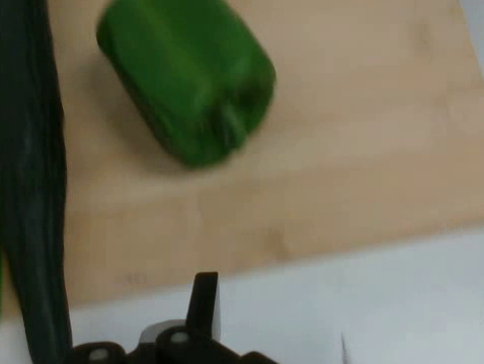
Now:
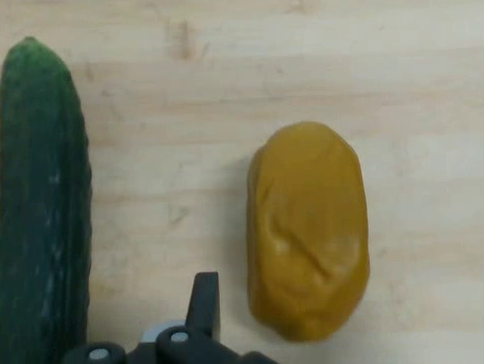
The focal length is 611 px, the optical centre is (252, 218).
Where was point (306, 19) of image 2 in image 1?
out of view
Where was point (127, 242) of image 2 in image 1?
out of view
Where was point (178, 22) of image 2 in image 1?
out of view
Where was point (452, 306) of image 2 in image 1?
out of view
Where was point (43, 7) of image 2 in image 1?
out of view
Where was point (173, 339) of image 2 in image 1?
on the gripper
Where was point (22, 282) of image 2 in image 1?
out of view
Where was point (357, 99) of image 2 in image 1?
out of view
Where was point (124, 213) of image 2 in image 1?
out of view
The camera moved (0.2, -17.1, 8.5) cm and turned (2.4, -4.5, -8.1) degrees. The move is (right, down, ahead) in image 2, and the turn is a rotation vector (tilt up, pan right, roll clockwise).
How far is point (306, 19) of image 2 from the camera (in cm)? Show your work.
Same point in image 1: out of view, so can't triangulate
Estimated depth: about 33.1 cm
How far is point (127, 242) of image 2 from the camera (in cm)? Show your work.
Same point in image 1: out of view, so can't triangulate
Estimated depth: about 29.2 cm
